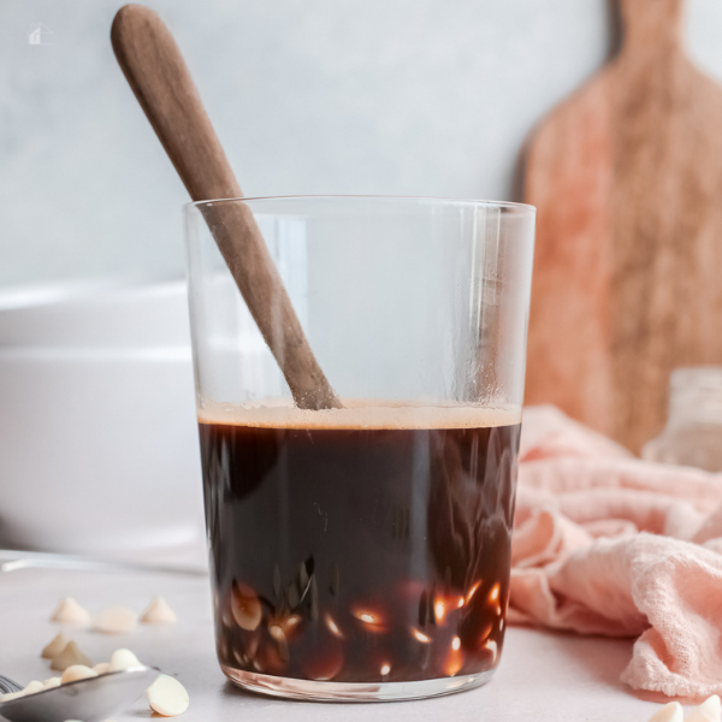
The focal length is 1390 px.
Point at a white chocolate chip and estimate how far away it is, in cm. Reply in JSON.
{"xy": [116, 620], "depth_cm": 39.8}
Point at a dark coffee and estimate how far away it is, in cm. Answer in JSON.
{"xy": [361, 544], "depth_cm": 32.2}
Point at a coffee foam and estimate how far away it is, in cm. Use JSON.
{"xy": [359, 415], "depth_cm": 32.1}
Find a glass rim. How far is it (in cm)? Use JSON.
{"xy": [354, 196], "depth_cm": 32.3}
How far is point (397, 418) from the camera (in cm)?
32.1
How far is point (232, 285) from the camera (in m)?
0.334
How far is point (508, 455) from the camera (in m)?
0.342
